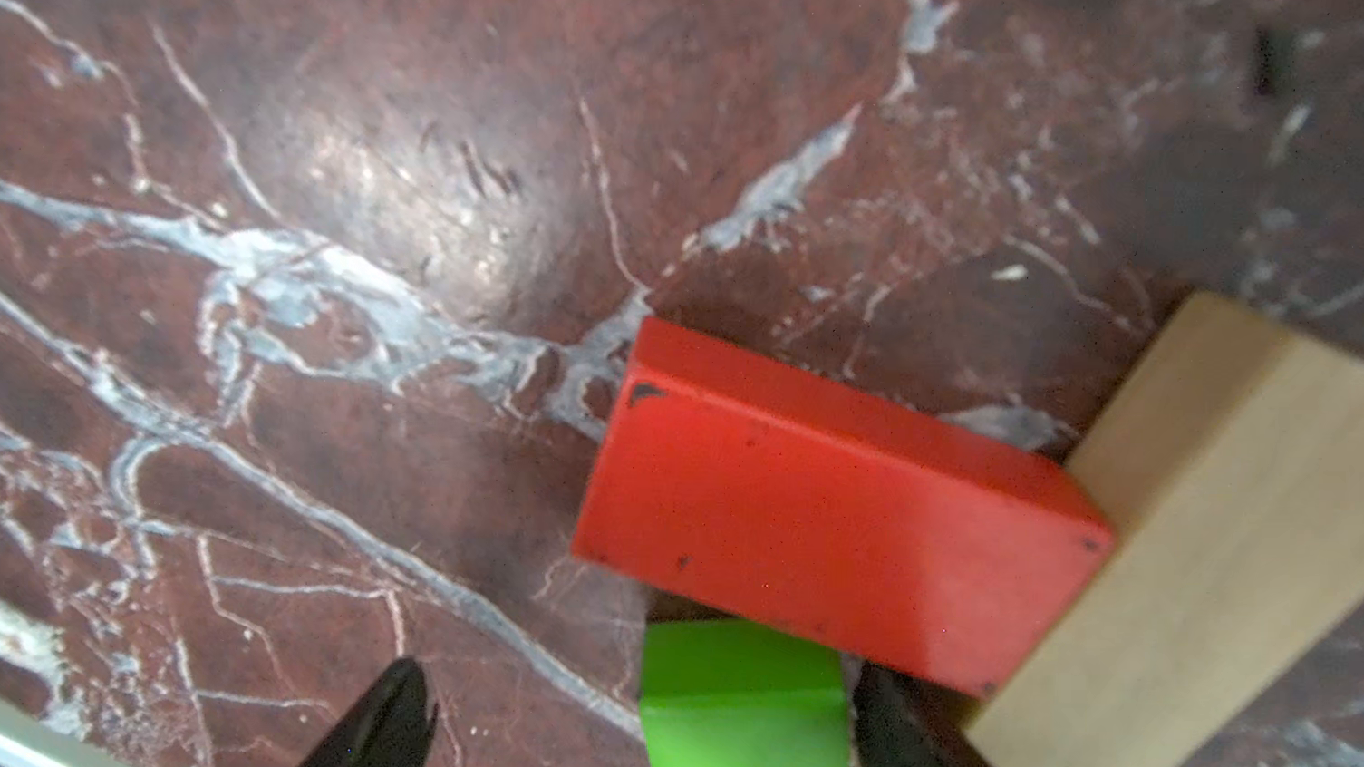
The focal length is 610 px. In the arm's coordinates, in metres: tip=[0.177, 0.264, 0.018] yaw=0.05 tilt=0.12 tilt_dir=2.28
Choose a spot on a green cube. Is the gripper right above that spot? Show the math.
Green cube: at (743, 728)
Where the gripper would land: (642, 688)
Offset right in the picture ~ 0.016 m
Offset up in the picture ~ -0.004 m
Picture right, in the arm's axes = (cos(yaw), sin(yaw)) = (cos(0.05), sin(0.05)) = (0.999, 0.050)
Picture up, in the arm's axes = (-sin(yaw), cos(yaw)) = (-0.050, 0.999)
Move = offset right * picture right + offset up * picture up = 0.016 * (0.999, 0.050) + (-0.004) * (-0.050, 0.999) = (0.016, -0.003) m
Target = tip + move = (0.177, 0.264) + (0.016, -0.003) = (0.193, 0.261) m
Length of the move = sqrt(0.016**2 + (-0.003)**2) = 0.016 m
Lined up (within 0.02 m)? 0.016 < 0.02, so yes
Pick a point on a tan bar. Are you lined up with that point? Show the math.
Tan bar: at (1251, 540)
Where the gripper would land: (642, 688)
Offset right in the picture ~ 0.071 m
Offset up in the picture ~ 0.036 m
Picture right, in the arm's axes = (cos(yaw), sin(yaw)) = (cos(0.05), sin(0.05)) = (0.999, 0.050)
Picture up, in the arm's axes = (-sin(yaw), cos(yaw)) = (-0.050, 0.999)
Move = offset right * picture right + offset up * picture up = 0.071 * (0.999, 0.050) + 0.036 * (-0.050, 0.999) = (0.069, 0.040) m
Target = tip + move = (0.177, 0.264) + (0.069, 0.040) = (0.246, 0.304) m
Length of the move = sqrt(0.069**2 + 0.040**2) = 0.080 m
Lined up (within 0.02 m)? 0.080 >= 0.02, so no
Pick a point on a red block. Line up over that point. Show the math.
Red block: at (827, 501)
Where the gripper would land: (642, 688)
Offset right in the picture ~ 0.023 m
Offset up in the picture ~ 0.037 m
Picture right, in the arm's axes = (cos(yaw), sin(yaw)) = (cos(0.05), sin(0.05)) = (0.999, 0.050)
Picture up, in the arm's axes = (-sin(yaw), cos(yaw)) = (-0.050, 0.999)
Move = offset right * picture right + offset up * picture up = 0.023 * (0.999, 0.050) + 0.037 * (-0.050, 0.999) = (0.021, 0.038) m
Target = tip + move = (0.177, 0.264) + (0.021, 0.038) = (0.198, 0.302) m
Length of the move = sqrt(0.021**2 + 0.038**2) = 0.043 m
Already lined up (within 0.02 m)? 0.043 >= 0.02, so no
